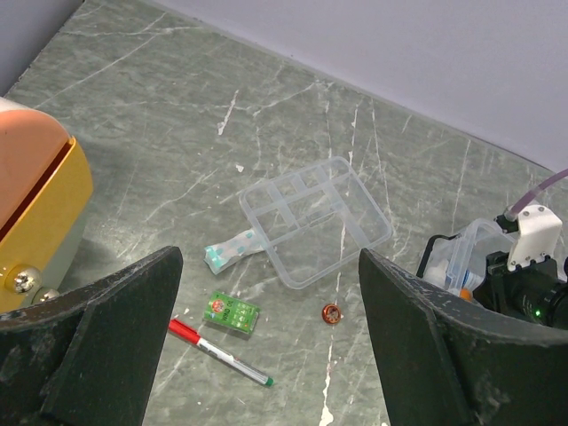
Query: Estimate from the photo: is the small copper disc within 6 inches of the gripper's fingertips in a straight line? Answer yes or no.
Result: no
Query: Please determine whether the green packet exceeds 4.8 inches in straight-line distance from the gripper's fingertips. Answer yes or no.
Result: yes
